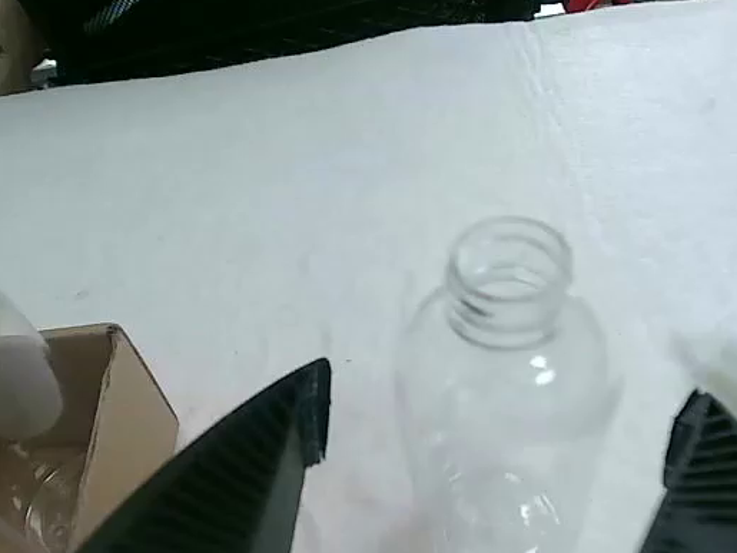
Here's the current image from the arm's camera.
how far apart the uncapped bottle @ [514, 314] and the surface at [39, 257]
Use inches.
roughly 9.0 inches
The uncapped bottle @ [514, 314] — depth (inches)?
roughly 10.2 inches
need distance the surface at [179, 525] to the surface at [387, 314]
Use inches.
roughly 7.1 inches
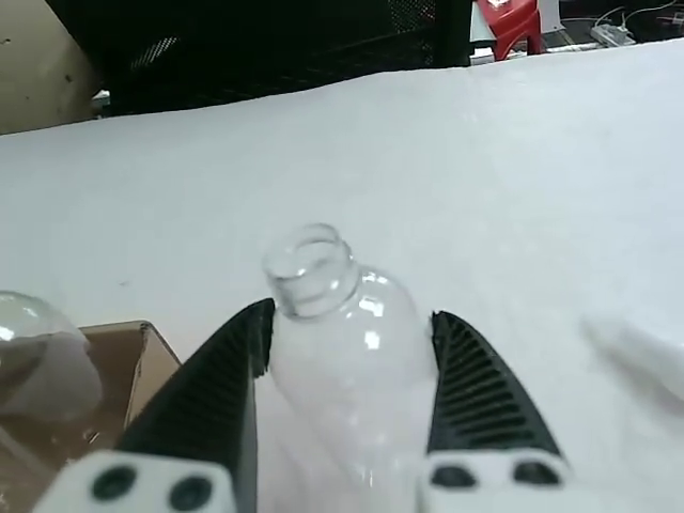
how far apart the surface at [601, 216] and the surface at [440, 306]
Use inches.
roughly 4.5 inches
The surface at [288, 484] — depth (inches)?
roughly 7.7 inches
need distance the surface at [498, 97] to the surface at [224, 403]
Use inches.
roughly 14.0 inches
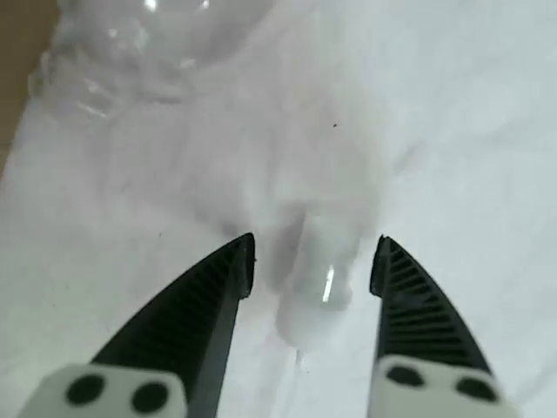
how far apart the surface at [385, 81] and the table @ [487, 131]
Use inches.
roughly 1.7 inches
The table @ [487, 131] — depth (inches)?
roughly 5.5 inches
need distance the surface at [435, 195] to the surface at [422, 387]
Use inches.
roughly 3.5 inches
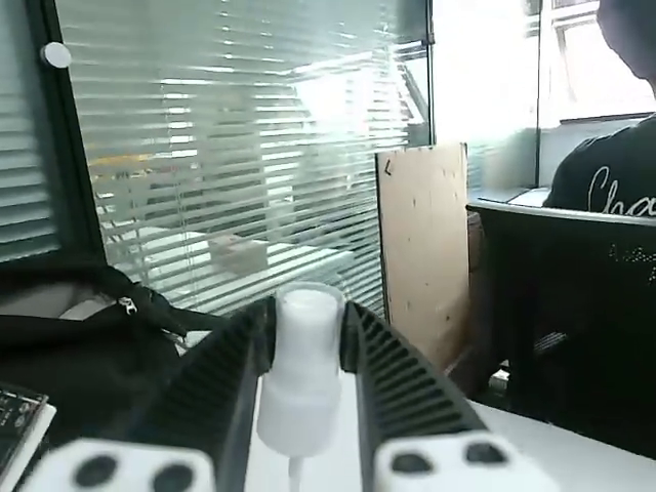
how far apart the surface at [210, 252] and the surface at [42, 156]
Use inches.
roughly 12.4 inches
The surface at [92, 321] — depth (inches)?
roughly 20.6 inches
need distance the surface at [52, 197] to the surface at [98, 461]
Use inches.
roughly 26.5 inches
